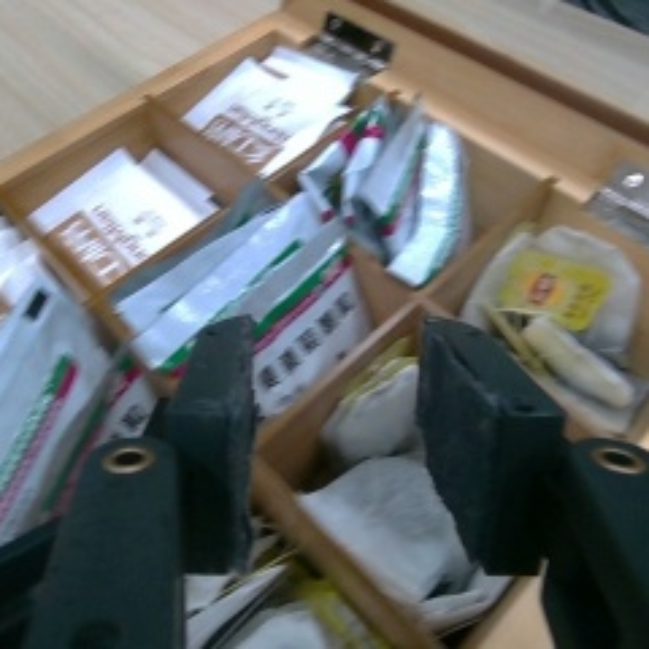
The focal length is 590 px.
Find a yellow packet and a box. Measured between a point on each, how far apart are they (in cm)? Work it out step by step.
Yellow packet: pixel (555, 287), depth ≈ 20.0 cm
Box: pixel (550, 141), depth ≈ 20.4 cm
Offset in the image plane ≈ 5.1 cm
Depth offset = 20.4 − 20.0 = 0.4 cm
Straight-line distance = √(offset in the image plane² + depth offset²) = √(5.1² + 0.4²) = 5.1 cm
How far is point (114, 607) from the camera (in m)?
0.049
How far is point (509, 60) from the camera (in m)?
0.210
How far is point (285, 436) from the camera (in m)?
0.158
